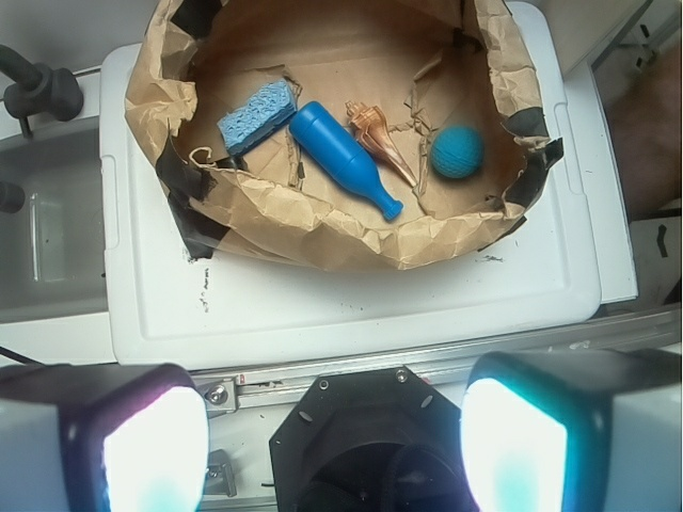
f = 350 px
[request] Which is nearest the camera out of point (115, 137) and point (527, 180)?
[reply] point (527, 180)
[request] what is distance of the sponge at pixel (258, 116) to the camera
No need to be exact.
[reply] 11 in
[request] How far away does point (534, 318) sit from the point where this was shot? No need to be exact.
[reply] 11 in
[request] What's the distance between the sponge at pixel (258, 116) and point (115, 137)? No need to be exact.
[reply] 5 in
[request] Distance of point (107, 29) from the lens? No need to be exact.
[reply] 12 in
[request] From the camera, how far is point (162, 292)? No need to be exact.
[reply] 11 in
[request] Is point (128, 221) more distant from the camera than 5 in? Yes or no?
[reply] yes
